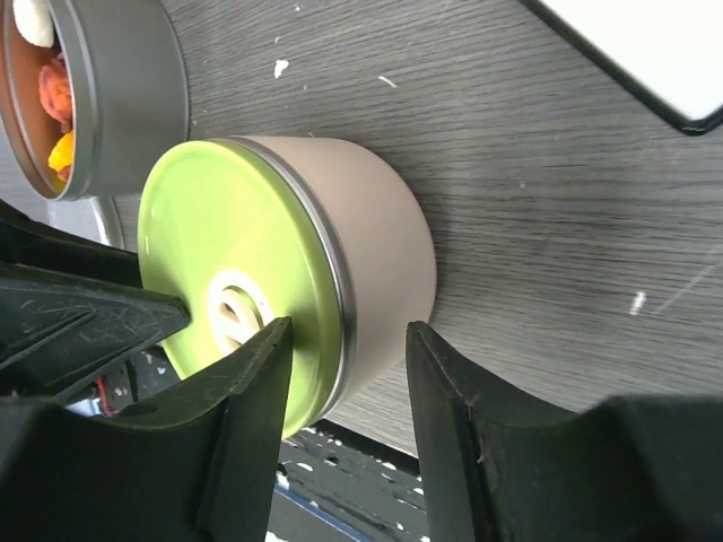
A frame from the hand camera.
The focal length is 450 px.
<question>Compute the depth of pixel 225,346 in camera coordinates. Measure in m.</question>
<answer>That's 0.177 m.</answer>
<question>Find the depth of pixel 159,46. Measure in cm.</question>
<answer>About 25.4 cm from the camera.</answer>
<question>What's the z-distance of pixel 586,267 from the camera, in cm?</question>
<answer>The camera is 14.9 cm from pixel 586,267.</answer>
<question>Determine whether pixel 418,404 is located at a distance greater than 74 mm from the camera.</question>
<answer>yep</answer>
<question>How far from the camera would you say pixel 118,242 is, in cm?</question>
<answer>Approximately 37.2 cm.</answer>
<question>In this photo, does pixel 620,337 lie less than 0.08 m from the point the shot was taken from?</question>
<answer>nope</answer>
